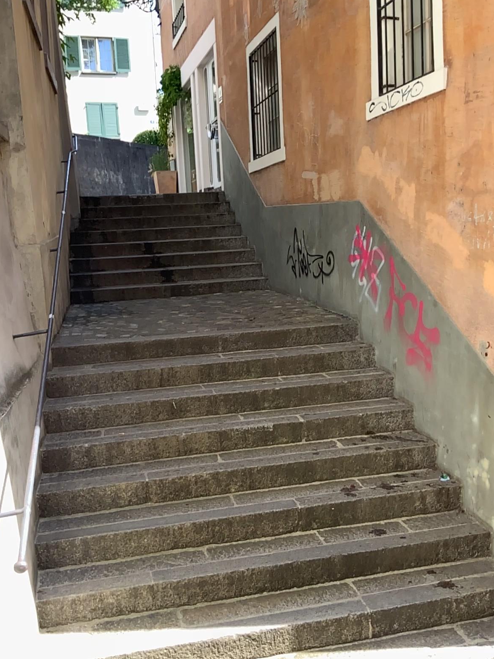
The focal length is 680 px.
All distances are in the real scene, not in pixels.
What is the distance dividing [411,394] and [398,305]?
0.64m

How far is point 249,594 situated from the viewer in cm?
362

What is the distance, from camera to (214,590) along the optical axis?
11.8 feet

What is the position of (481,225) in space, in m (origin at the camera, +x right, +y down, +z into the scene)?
(1.33, -0.59, 3.87)

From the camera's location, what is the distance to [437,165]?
169 inches

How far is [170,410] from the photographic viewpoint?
471cm

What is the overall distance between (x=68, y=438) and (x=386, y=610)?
2.22 meters

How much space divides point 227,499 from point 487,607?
156 centimetres

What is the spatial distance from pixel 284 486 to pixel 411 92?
2709 millimetres

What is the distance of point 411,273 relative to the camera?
4679 mm

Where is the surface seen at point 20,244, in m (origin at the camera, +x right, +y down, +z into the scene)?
(-1.66, -0.62, 4.94)

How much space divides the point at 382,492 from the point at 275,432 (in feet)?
2.73

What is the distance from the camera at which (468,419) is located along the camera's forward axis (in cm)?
409

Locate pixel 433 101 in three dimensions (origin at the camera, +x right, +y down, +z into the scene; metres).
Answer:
(1.17, -1.43, 4.27)

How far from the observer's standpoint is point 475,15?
377 cm

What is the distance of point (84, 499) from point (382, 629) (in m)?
1.85

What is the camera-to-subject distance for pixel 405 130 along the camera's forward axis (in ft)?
15.2

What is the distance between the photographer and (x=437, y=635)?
3531 mm
